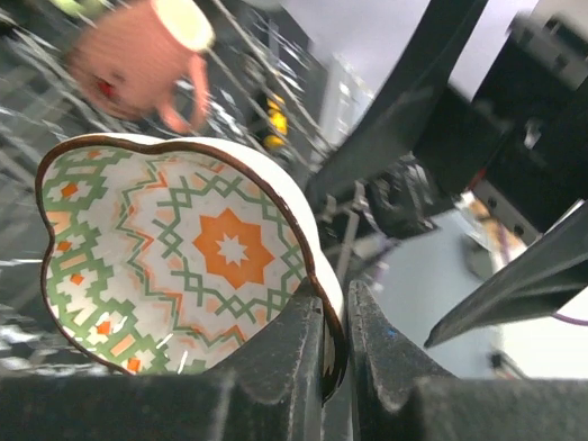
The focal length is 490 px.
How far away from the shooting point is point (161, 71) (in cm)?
36.1

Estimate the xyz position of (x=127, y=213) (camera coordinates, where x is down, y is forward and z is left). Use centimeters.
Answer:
(-0.2, 16.0, 5.2)

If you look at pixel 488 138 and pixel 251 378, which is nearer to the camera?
pixel 251 378

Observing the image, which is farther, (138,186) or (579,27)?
(579,27)

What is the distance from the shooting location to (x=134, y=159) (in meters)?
0.147

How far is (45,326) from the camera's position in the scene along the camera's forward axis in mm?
303

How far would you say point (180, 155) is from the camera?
0.146 meters

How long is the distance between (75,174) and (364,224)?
1.156 feet

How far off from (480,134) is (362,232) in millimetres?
250

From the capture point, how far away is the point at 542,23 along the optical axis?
7.89 inches

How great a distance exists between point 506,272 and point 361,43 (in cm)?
58.1

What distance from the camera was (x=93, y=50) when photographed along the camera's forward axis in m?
0.353

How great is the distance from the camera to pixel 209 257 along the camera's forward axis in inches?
6.53

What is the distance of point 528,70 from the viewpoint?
0.209 m

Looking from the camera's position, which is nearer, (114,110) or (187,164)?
(187,164)

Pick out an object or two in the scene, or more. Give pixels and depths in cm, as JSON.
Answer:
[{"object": "small scalloped bowl", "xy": [178, 258], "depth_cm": 16.9}, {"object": "salmon-pink mug", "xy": [145, 61], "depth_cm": 35.0}]

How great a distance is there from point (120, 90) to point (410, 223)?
0.277m

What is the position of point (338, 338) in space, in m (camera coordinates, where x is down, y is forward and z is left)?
(0.029, 0.121, -0.011)
